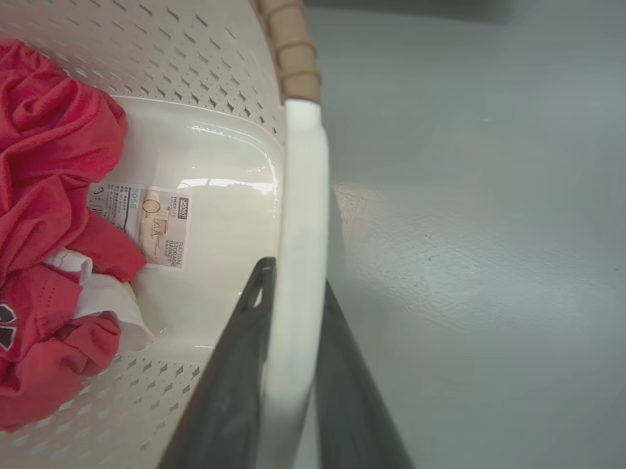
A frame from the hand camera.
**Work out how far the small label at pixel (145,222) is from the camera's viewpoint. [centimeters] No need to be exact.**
23 cm

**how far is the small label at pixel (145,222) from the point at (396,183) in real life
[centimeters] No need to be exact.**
18 cm

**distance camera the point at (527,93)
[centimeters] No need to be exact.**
20 cm

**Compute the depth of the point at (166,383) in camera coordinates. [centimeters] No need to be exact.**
21 cm

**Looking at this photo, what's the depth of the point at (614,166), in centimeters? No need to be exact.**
19 cm

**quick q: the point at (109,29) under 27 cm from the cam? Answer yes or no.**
Yes

